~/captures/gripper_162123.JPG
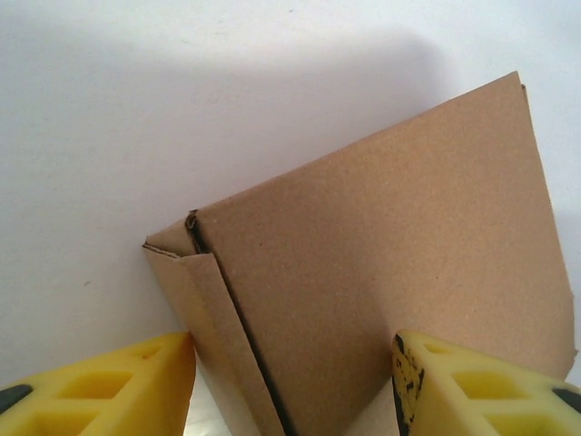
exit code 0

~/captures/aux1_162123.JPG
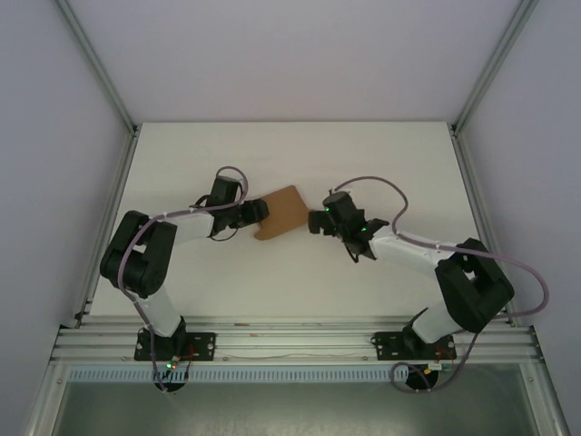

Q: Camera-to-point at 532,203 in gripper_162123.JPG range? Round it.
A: 0.14 m.
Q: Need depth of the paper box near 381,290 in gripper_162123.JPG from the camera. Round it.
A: 0.09 m.
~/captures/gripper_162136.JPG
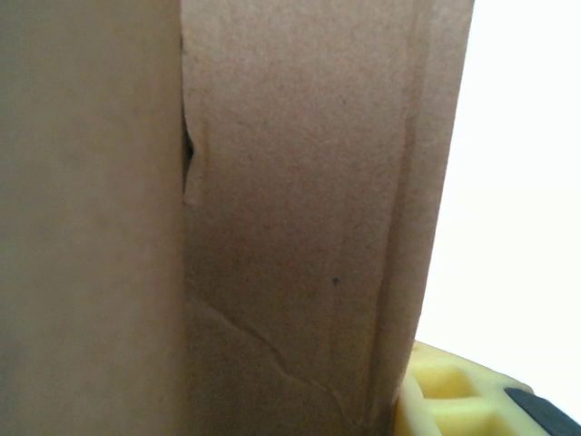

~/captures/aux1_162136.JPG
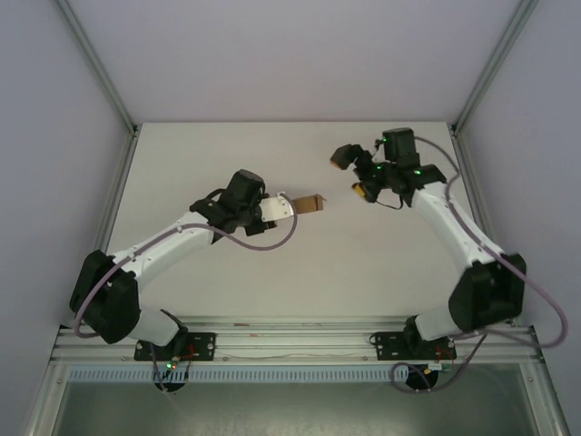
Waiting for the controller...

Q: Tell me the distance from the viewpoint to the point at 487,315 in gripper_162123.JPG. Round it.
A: 0.12 m.
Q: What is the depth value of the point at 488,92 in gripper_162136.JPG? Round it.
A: 0.21 m.
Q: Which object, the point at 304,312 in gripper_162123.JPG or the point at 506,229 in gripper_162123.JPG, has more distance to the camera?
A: The point at 506,229 in gripper_162123.JPG.
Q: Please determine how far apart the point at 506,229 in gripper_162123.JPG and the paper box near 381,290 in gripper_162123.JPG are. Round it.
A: 0.07 m.
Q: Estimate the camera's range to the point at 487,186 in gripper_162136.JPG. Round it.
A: 0.20 m.
